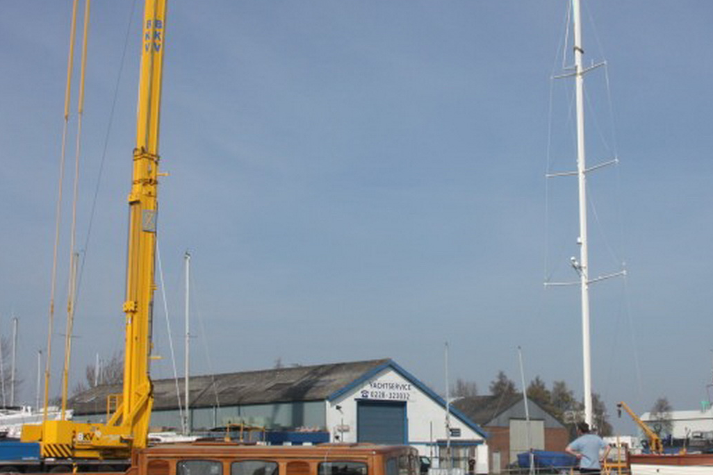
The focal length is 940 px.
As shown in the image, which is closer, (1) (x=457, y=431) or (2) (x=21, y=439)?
(2) (x=21, y=439)

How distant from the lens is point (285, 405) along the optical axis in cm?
4317

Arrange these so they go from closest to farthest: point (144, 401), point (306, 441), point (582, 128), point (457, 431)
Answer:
point (144, 401), point (582, 128), point (306, 441), point (457, 431)

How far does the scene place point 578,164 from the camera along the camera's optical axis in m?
25.3

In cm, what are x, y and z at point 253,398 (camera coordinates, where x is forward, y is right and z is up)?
(4497, -474, -758)

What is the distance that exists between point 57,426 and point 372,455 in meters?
8.34

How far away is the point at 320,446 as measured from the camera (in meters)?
15.6

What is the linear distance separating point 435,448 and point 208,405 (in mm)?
12067

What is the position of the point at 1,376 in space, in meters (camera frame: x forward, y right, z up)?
(71.99, -25.86, -10.17)

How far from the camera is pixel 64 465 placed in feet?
75.6

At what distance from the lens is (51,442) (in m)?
20.4

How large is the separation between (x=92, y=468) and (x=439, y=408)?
2615 cm

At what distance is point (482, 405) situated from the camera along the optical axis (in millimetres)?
60707

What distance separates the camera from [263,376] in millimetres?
49481

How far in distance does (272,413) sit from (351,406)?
381 cm

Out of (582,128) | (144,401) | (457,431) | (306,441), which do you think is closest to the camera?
(144,401)

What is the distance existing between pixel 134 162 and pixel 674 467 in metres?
13.6

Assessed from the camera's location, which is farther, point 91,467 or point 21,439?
point 21,439

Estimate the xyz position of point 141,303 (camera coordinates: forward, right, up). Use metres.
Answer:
(21.09, -4.66, -1.43)

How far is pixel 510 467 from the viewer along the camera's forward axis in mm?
48156

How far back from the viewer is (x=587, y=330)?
24104 millimetres

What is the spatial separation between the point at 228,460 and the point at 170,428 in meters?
30.8
